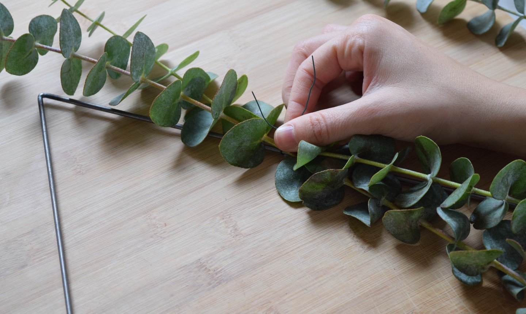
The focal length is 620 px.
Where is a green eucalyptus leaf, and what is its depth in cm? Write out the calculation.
Position in the image: (473, 260)
Edge pixels: (451, 263), (502, 253)
Span in pixels = √((502 − 451)² + (263 − 253)²) = 52 px
Physical span ≈ 2.8 cm
Distance from the camera = focal length × physical span / span in pixels = 620 × 2.8 / 52 = 33.4 cm
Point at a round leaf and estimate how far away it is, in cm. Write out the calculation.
Position in the image: (141, 56)
Edge pixels: (138, 81), (143, 33)
Span in pixels = √((143 − 138)² + (81 − 33)²) = 48 px
Physical span ≈ 3.0 cm
Distance from the camera = focal length × physical span / span in pixels = 620 × 3.0 / 48 = 38.8 cm
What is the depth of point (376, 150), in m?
0.371
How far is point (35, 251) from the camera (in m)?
0.380
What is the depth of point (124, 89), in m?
0.440
